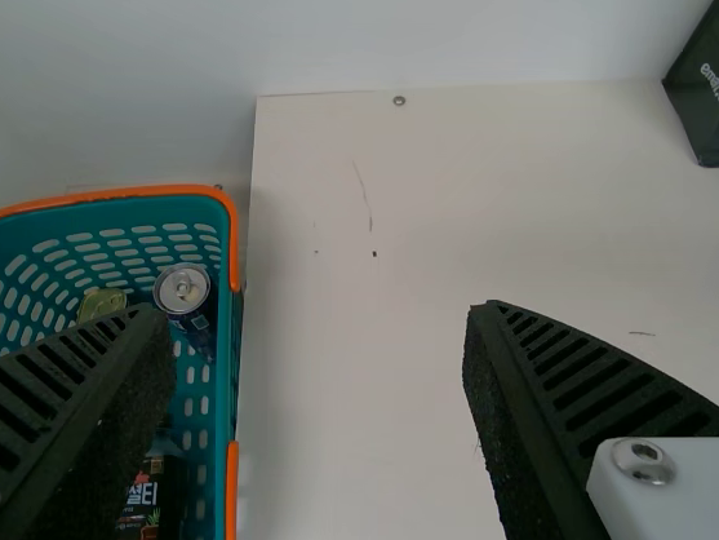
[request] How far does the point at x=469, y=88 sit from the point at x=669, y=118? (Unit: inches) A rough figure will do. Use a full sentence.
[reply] The direct distance between the point at x=669, y=118 and the point at x=469, y=88 works out to 9 inches.
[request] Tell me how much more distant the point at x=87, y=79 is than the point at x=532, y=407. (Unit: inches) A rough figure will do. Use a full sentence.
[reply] The range offset of the point at x=87, y=79 beyond the point at x=532, y=407 is 19 inches.
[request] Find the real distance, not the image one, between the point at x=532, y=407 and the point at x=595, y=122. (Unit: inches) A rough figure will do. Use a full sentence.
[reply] Measured in 3D, the distance from the point at x=532, y=407 to the point at x=595, y=122 is 22 inches.
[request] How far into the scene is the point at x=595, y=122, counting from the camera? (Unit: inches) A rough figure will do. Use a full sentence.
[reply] The depth of the point at x=595, y=122 is 22 inches.
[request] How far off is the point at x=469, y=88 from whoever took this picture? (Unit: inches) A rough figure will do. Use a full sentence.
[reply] The camera sees the point at x=469, y=88 at a depth of 23 inches.
